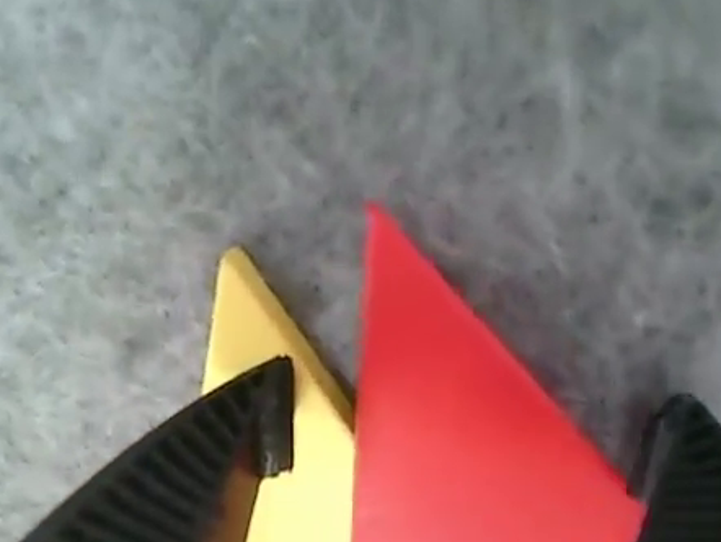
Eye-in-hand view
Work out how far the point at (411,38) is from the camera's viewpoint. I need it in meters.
Roughly 0.109 m
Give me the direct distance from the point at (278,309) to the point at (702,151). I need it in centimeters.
Roughly 6.9 cm
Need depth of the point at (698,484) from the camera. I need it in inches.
Roughly 3.8 in
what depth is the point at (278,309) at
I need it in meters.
Roughly 0.124 m
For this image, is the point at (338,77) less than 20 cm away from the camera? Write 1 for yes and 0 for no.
1
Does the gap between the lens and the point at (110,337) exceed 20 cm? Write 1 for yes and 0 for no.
0
